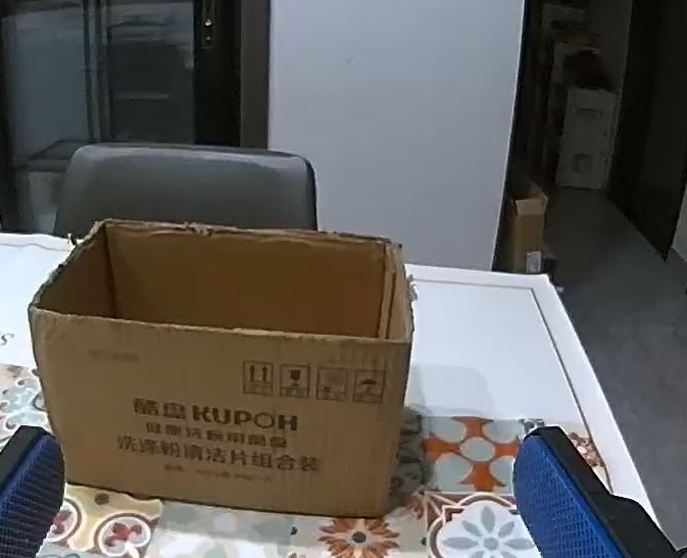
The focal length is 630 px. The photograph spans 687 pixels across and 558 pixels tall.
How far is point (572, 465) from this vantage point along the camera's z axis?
10.4cm

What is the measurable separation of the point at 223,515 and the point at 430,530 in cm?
14.4

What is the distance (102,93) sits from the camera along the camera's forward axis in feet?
5.216

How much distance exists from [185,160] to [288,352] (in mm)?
564

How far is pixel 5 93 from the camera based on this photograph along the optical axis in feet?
5.224

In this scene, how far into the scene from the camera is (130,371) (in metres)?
0.360

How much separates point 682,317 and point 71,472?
7.716 ft

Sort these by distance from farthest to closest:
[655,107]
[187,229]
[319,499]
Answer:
[655,107]
[187,229]
[319,499]

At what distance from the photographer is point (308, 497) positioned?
40.7cm

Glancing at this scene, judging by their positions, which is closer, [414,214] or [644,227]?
[414,214]

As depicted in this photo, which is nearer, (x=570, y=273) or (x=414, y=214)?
(x=414, y=214)

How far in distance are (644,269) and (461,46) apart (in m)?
1.675

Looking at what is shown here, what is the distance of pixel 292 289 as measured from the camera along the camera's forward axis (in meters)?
0.493

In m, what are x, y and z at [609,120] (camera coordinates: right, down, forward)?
(1.556, -0.893, 3.338)

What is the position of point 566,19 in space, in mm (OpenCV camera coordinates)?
(1456, -1635, 3622)

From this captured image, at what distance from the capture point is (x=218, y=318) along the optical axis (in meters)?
0.507

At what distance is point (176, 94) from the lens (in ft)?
5.184

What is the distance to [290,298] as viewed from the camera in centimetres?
49.7

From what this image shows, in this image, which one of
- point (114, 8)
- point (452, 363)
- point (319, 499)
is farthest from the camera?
point (114, 8)

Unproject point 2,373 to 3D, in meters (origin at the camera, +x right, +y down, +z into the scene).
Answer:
(-0.317, 0.092, 0.525)

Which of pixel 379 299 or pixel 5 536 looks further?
pixel 379 299

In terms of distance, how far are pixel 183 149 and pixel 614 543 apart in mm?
847

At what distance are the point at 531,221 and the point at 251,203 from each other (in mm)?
972
